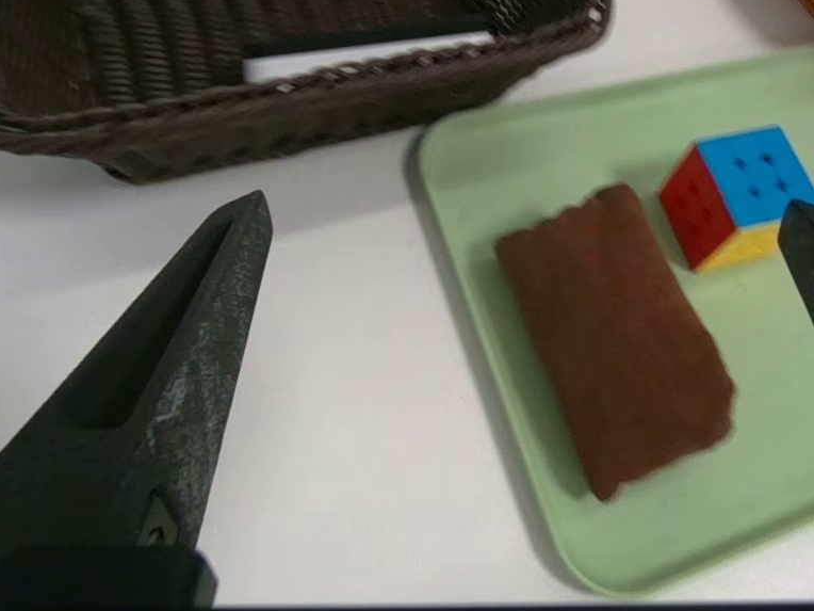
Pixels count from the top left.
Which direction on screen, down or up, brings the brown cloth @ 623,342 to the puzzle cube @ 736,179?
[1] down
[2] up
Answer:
2
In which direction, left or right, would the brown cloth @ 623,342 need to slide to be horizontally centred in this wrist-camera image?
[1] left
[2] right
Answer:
1
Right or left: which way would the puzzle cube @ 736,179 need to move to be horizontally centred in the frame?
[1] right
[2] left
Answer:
2
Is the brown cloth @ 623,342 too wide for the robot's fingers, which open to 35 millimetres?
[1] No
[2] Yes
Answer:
2
